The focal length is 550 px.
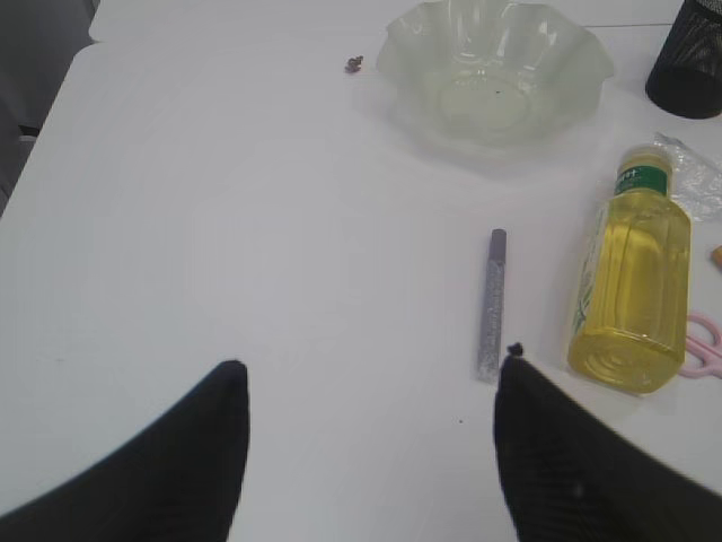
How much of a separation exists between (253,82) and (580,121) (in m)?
0.33

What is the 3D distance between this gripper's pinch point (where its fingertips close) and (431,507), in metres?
0.24

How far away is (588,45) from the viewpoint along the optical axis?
0.55m

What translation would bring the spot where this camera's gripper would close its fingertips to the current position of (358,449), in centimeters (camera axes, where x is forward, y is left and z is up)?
(22.7, 0.5, -8.7)

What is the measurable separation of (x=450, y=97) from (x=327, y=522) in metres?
0.41

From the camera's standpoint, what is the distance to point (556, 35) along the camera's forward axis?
0.57m

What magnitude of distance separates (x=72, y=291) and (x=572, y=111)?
46.0 centimetres

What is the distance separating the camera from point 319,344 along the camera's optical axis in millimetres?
392

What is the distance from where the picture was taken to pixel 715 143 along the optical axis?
52.4cm

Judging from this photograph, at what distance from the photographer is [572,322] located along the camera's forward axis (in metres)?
0.40

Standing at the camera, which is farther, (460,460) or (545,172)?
(545,172)

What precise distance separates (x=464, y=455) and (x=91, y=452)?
0.23m

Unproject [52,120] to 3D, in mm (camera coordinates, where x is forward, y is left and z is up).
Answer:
(547, 301, 129)

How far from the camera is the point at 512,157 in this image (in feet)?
1.68

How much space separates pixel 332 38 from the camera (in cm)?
63.6

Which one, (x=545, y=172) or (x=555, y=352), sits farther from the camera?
(x=545, y=172)

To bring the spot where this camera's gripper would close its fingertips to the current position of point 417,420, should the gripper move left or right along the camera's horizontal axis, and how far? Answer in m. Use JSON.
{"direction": "right", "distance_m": 0.034}

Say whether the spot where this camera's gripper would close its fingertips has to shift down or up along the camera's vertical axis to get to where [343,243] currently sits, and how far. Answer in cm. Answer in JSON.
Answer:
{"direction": "up", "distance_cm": 4.3}

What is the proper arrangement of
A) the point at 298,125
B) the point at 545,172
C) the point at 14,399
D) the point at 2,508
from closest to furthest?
the point at 2,508 → the point at 14,399 → the point at 545,172 → the point at 298,125

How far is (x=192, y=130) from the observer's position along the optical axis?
1.765ft

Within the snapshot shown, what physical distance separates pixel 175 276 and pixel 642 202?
1.150 feet

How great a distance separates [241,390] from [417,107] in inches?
18.95

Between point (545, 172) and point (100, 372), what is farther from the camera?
point (545, 172)

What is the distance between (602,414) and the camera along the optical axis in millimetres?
360

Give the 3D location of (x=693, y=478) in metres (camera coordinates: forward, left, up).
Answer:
(0.335, -0.199, -0.135)

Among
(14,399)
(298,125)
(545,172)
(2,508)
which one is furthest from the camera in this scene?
(298,125)

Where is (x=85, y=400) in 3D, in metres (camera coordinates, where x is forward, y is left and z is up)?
(0.369, 0.182, -0.097)
